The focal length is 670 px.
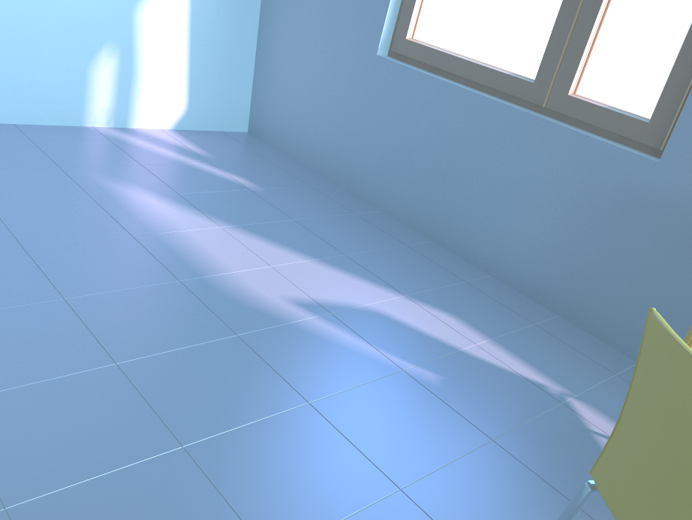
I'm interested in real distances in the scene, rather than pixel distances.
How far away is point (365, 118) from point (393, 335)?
149 cm

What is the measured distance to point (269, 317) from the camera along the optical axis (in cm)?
217

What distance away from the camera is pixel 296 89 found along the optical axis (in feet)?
12.3

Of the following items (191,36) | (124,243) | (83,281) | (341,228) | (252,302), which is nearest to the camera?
(83,281)

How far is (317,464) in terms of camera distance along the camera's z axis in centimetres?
161

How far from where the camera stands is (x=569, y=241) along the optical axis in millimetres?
2668

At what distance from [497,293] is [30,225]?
1828 mm

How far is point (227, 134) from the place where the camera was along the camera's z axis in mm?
3972

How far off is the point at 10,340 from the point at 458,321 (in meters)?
1.49

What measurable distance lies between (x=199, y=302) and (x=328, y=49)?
190 centimetres

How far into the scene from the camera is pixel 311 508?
1478 millimetres

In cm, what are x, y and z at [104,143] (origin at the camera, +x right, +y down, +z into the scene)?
(-120, -58, 330)

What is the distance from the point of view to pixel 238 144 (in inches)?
151

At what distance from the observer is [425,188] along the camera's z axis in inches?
125

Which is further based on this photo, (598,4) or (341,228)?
(341,228)

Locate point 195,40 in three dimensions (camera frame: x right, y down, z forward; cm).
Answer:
(-84, -122, 368)

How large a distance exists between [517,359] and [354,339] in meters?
0.59

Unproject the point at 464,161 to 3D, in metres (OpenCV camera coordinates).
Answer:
(0.53, -0.44, 2.98)

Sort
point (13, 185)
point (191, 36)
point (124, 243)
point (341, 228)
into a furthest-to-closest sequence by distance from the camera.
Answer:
point (191, 36) > point (341, 228) > point (13, 185) > point (124, 243)

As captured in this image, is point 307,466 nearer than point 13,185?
Yes

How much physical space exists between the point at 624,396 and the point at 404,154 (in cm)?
152

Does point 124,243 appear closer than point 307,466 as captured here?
No

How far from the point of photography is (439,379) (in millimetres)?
2082
